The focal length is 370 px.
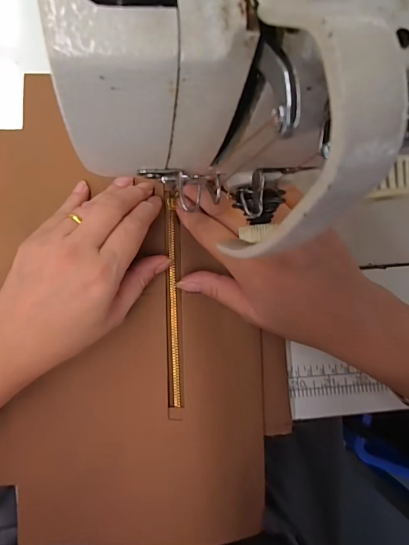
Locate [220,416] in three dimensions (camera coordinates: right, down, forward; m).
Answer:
(0.009, 0.108, 0.296)

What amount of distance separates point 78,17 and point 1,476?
12.29 inches

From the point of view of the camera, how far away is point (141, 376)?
284 mm

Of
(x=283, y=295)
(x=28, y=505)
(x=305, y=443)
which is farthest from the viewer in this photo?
(x=305, y=443)

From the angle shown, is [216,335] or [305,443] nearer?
[216,335]

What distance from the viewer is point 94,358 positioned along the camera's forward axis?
0.895ft

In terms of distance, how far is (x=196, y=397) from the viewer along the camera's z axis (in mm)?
293

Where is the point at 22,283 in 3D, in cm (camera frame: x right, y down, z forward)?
(-11.9, 0.8, 22.9)

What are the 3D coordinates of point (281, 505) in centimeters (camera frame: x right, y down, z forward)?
(8.0, 25.7, 45.8)

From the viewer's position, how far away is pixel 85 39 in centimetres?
7.3

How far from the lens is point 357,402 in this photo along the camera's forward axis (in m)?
0.32

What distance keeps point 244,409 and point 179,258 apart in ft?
0.41

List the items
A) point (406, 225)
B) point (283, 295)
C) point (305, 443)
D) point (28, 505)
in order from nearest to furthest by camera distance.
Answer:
point (283, 295)
point (28, 505)
point (406, 225)
point (305, 443)

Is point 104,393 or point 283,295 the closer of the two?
point 283,295

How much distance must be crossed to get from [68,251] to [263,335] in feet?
0.54

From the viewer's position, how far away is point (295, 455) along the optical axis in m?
0.49

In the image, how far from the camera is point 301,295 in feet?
0.81

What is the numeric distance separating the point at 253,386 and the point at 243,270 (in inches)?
4.14

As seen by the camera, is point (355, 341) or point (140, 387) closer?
point (355, 341)

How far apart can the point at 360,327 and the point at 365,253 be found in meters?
0.10

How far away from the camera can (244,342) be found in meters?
0.30

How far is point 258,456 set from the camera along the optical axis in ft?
1.00

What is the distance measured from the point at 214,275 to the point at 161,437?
0.12 meters
